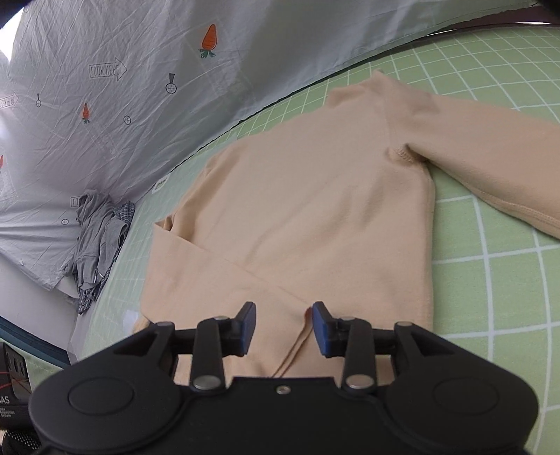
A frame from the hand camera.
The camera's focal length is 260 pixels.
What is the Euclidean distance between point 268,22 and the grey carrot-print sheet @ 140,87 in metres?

0.335

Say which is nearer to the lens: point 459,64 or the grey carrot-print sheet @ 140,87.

point 459,64

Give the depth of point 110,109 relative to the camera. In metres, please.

0.509

